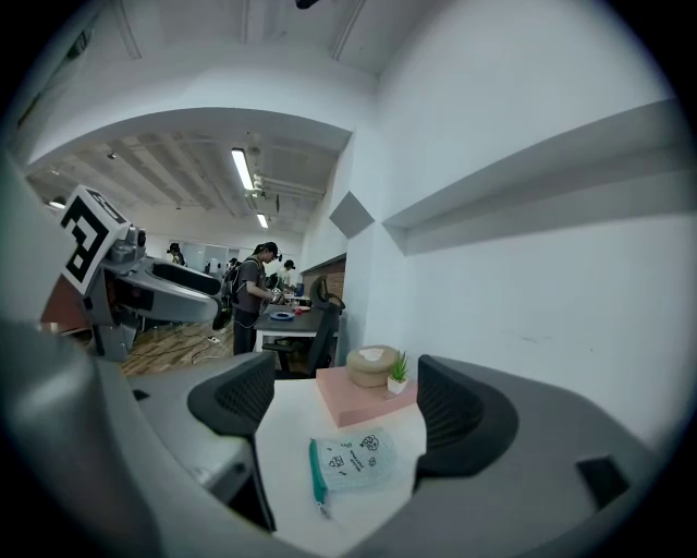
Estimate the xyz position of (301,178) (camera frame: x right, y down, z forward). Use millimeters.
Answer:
(-917, -1929, 2921)

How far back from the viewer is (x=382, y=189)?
0.797 m

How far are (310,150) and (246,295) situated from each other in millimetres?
2278

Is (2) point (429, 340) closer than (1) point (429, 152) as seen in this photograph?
No

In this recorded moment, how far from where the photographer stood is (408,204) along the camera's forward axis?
1.946 ft

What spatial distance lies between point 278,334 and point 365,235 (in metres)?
1.047

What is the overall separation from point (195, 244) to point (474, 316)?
238.13 inches

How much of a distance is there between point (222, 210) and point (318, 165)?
3629 mm

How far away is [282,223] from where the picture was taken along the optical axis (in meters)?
4.707

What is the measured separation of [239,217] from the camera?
4.274 meters

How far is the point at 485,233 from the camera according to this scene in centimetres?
43.7

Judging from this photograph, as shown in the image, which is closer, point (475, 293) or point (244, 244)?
point (475, 293)

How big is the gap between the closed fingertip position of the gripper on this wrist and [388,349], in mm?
580

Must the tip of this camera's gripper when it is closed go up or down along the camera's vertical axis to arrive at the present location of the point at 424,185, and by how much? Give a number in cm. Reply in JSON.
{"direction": "up", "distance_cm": 37.3}

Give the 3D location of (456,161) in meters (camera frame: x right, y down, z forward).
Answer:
(0.325, -0.336, 0.375)

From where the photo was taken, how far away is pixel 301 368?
1.906m

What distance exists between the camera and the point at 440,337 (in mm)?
564

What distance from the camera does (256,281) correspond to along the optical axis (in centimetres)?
166.7

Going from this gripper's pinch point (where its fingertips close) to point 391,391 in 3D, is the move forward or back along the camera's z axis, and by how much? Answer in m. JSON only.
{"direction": "forward", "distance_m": 0.342}

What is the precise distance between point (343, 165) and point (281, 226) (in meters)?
4.345

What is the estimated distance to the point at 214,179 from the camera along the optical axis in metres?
2.975

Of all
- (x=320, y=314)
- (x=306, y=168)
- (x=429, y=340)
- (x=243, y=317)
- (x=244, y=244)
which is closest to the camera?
(x=429, y=340)

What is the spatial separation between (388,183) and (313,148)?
2.118 metres

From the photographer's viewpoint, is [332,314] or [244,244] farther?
[244,244]

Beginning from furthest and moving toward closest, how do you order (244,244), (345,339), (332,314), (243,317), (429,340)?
1. (244,244)
2. (243,317)
3. (345,339)
4. (332,314)
5. (429,340)

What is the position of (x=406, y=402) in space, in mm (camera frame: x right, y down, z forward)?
(198, 426, 447)

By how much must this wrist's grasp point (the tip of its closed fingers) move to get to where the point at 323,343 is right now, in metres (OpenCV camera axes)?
(-0.101, 0.266, 0.616)
